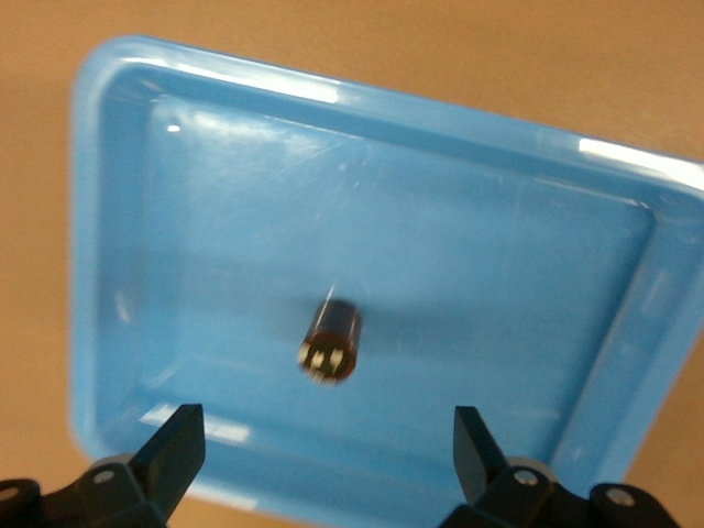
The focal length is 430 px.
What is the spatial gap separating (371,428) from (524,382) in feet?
0.337

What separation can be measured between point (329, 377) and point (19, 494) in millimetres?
138

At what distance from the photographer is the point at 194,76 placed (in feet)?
0.652

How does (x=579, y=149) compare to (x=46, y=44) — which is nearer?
(x=579, y=149)

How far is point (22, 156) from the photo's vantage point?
9.78 inches

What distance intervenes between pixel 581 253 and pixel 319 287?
15.0 centimetres

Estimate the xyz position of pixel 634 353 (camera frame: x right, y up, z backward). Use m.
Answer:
(0.155, -0.047, -0.235)

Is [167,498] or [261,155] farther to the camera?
[261,155]

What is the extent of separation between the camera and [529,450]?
278mm

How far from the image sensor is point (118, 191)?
23.6cm

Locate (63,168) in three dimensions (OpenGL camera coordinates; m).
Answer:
(-0.172, 0.059, -0.249)

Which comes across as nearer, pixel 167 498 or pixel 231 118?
pixel 167 498

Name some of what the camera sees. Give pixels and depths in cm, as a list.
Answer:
- capacitor (329,339): 21.6 cm
- blue tray (219,219): 24.8 cm

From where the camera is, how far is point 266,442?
11.53 inches

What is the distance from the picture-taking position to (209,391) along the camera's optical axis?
285 millimetres

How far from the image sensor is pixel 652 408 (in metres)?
0.230

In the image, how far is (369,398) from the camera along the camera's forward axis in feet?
0.907

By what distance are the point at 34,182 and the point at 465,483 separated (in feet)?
0.927
